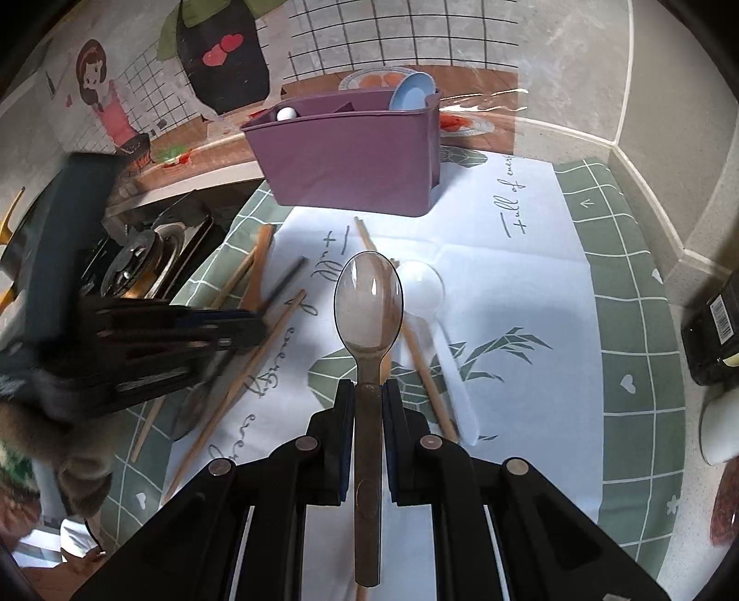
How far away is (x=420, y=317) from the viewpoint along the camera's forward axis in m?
0.197

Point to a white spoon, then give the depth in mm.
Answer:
(423, 291), 207 mm

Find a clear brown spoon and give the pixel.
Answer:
(368, 305)

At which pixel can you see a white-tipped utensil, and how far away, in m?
(287, 113), 0.248 m

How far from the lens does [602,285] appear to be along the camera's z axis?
0.578ft

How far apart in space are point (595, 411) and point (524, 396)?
0.056 m

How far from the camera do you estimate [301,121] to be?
196 mm

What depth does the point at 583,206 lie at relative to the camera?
22.1 centimetres

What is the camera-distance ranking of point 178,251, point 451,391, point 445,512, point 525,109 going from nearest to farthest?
point 445,512, point 451,391, point 525,109, point 178,251

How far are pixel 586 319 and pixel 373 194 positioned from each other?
21.0 cm

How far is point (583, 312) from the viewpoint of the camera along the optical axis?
17.1 cm

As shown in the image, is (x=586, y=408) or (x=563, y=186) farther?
(x=563, y=186)

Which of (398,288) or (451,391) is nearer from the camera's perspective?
(398,288)

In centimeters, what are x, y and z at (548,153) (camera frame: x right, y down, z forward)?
(22.7, -20.3, 26.4)

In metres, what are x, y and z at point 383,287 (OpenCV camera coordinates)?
(0.007, -0.012, 0.128)

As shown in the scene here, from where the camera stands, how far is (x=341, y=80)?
0.274m

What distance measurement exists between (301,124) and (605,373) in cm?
30.7

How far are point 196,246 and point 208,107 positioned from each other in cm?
27.2

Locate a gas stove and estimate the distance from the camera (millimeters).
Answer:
[143, 259], 256 millimeters

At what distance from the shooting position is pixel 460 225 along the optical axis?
237 mm

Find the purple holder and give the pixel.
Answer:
[351,157]

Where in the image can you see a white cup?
(721,426)

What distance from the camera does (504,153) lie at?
29.1 centimetres
